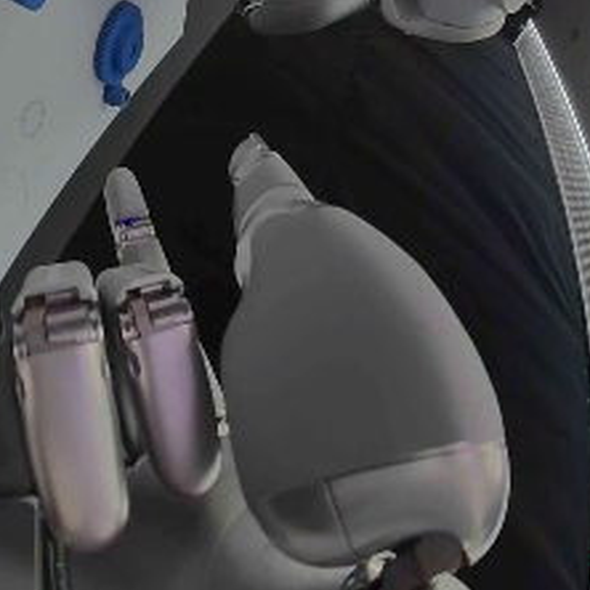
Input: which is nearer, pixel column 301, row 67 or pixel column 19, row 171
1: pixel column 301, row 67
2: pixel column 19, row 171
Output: 2
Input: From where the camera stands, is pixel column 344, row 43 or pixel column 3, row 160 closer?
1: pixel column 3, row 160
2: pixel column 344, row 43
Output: 1
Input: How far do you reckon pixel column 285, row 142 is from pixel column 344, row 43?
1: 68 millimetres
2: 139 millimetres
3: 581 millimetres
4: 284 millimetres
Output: 3
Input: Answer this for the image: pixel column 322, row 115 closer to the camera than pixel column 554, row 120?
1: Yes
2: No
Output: 1
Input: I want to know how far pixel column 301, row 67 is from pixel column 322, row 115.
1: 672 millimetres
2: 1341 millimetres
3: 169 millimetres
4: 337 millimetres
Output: 3
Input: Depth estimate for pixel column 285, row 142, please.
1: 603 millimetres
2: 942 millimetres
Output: 2
